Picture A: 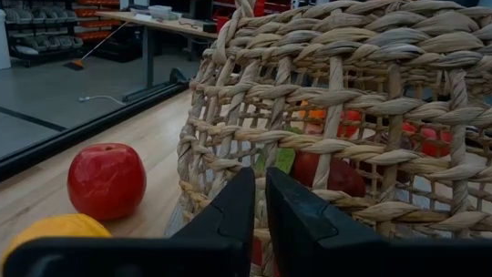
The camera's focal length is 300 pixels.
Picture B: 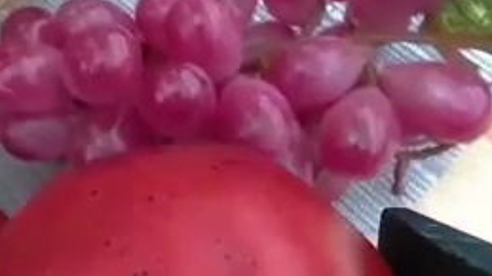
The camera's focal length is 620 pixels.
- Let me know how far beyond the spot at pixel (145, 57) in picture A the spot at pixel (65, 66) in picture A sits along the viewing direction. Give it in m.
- About 0.73 m.
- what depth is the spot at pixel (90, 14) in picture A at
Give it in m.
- About 3.56 m.
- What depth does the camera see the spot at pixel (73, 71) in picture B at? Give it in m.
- About 0.13 m.
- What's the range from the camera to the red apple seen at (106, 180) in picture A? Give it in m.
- About 0.29 m.
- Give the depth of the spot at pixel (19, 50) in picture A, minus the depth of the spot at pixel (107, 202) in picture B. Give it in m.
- 2.87 m.
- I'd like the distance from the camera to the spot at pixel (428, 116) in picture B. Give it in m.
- About 0.14 m.
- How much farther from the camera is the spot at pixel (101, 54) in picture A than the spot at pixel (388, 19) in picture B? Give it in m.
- 3.55 m.
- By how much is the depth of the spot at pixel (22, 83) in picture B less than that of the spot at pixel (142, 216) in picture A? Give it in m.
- 0.20 m.
